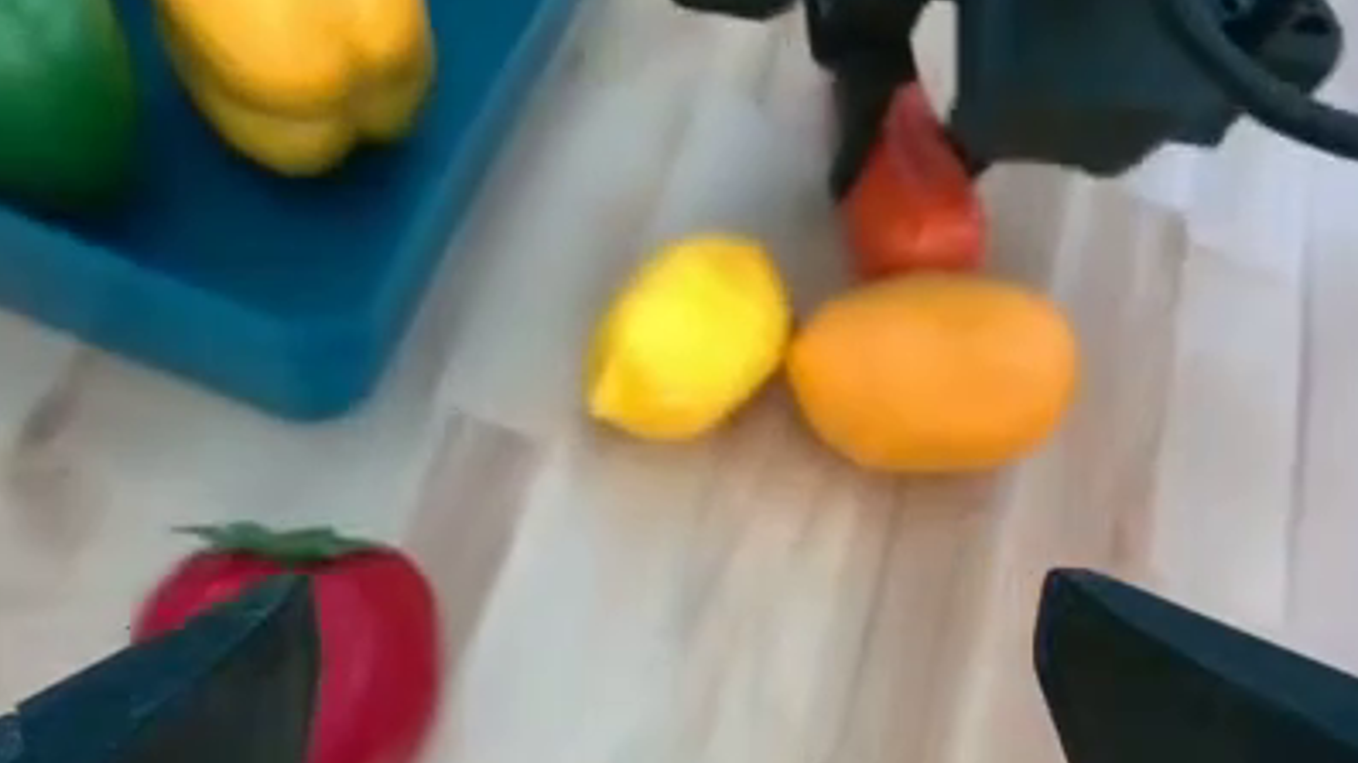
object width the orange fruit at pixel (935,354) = 54 millimetres
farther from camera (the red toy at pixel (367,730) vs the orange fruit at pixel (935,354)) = the orange fruit
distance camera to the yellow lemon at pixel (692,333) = 286 millimetres
